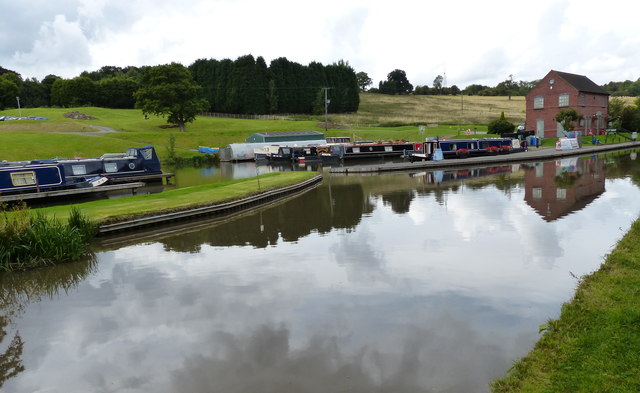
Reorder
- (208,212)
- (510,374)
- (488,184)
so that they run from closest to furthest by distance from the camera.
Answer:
(510,374)
(208,212)
(488,184)

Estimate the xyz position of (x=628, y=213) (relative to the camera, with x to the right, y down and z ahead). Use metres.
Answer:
(13.12, 0.72, 18.86)

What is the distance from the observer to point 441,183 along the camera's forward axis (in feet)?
101

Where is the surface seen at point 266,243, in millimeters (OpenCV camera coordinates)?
(-2044, 1796, 16938)

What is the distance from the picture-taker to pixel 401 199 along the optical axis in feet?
81.7

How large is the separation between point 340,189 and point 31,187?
19.1m

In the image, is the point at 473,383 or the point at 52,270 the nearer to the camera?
the point at 473,383

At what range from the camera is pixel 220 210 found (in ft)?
74.2

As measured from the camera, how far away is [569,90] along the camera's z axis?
199ft

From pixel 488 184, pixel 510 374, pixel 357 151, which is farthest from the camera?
pixel 357 151

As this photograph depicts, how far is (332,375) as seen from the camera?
7840mm

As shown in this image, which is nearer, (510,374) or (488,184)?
(510,374)

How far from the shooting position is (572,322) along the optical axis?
834 cm

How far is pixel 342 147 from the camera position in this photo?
177 feet

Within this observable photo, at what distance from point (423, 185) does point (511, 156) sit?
66.5 ft

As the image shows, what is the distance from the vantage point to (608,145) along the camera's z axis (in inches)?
2249

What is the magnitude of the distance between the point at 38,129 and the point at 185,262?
6661 centimetres

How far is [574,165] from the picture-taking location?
39000 millimetres

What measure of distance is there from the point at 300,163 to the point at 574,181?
27.9m

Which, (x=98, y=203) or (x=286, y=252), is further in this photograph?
(x=98, y=203)

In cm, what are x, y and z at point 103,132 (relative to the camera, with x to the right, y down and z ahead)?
(-3373, -997, 6906)

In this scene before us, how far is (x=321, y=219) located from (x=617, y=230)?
11.7m

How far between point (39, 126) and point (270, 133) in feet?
122
